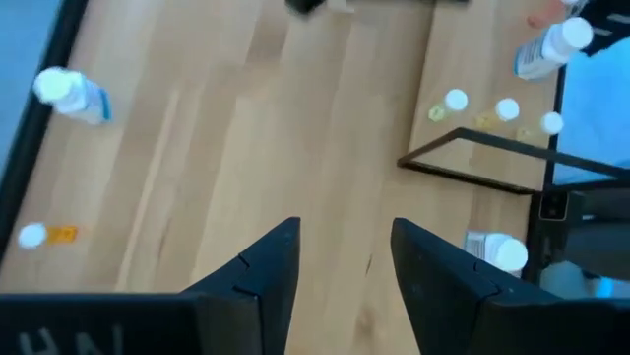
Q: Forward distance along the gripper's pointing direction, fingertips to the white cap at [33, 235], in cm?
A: I'd say 21.9 cm.
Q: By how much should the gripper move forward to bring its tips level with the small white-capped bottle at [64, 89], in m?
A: The small white-capped bottle at [64, 89]: 0.279 m.
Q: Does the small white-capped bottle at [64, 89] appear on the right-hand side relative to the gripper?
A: No.
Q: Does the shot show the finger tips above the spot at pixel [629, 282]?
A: Yes.
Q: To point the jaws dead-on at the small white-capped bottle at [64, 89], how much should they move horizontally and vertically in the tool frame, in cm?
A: Shift 30.2 cm to the left and 3.0 cm up.
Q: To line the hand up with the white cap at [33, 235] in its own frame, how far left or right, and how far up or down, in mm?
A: To line the gripper up with the white cap at [33, 235] in its own frame, it should move 335 mm to the left and 126 mm down.
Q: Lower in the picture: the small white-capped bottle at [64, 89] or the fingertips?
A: The fingertips are lower in the picture.
